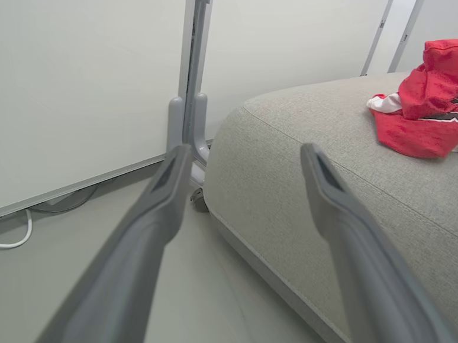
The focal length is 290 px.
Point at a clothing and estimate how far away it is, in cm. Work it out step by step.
Location: (448, 112)
Edges: (445, 156), (455, 39)
Size in pixels = √((455 − 445)² + (156 − 39)²) = 117 px
Real size ≈ 15.5 cm
Distance = focal length × real size ÷ size in pixels = 290 × 15.5 ÷ 117 = 38.4 cm
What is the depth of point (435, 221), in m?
0.315
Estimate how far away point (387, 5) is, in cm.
135.2
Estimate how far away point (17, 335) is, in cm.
42.2
